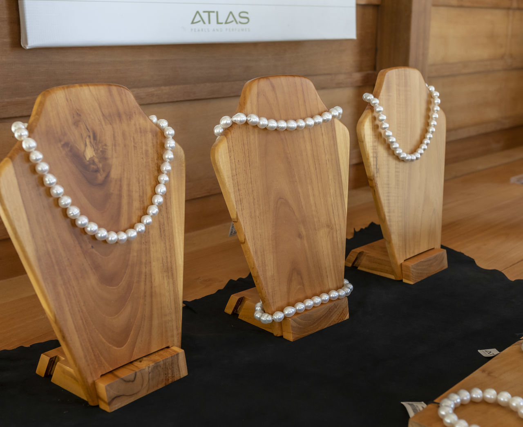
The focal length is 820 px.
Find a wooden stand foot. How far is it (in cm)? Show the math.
Position in the image: (119, 377)
Edge pixels: (39, 374), (186, 374)
Size in pixels = 186 - 39 = 147 px
Actual size: about 12.6 cm
Distance = focal length * actual size / size in pixels = 820 * 12.6 / 147 = 70.3 cm
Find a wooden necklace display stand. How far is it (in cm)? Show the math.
Position in the image: (286, 203)
Edge pixels: (276, 76), (298, 337)
Size in pixels = sqrt((298 - 276)^2 + (337 - 76)^2) = 262 px
Actual size: about 25.0 cm
Distance = focal length * actual size / size in pixels = 820 * 25.0 / 262 = 78.2 cm
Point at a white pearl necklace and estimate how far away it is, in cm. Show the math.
Position in the image: (75, 210)
Edge pixels: (34, 169), (162, 198)
Size in pixels = sqrt((162 - 34)^2 + (198 - 169)^2) = 131 px
Actual size: about 10.5 cm
Distance = focal length * actual size / size in pixels = 820 * 10.5 / 131 = 65.7 cm
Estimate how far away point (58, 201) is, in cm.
64.5
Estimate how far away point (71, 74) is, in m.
0.96
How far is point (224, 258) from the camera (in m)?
1.02
